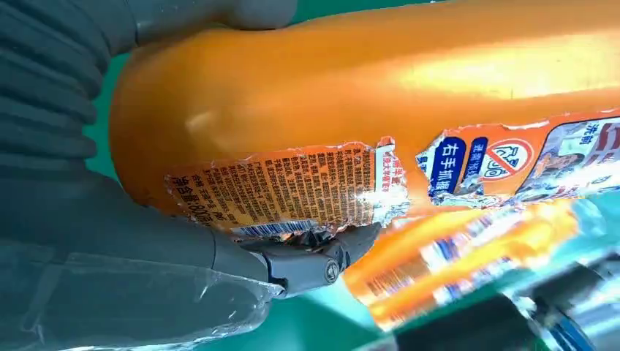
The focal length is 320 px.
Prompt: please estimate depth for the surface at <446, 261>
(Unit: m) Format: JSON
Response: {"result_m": 0.313}

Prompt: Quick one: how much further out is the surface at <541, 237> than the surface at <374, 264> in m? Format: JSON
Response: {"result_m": 0.054}

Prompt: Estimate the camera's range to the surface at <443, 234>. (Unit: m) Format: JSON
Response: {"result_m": 0.295}

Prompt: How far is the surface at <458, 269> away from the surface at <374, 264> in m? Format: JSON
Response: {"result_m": 0.128}

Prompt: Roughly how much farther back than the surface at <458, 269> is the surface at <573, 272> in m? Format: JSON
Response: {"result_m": 0.271}

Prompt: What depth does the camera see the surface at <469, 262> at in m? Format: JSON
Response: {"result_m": 0.366}

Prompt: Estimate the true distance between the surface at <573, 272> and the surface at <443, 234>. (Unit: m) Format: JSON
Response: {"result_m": 0.556}

